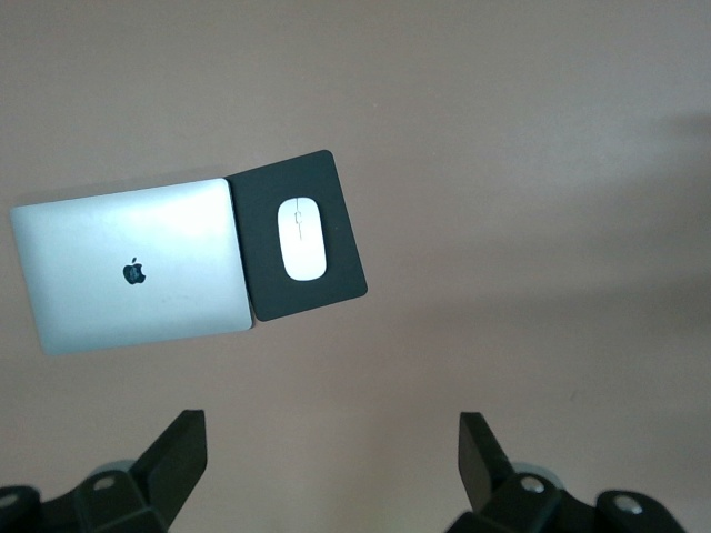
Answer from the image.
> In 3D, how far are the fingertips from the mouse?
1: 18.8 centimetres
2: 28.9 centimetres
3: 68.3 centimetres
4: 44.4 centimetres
4
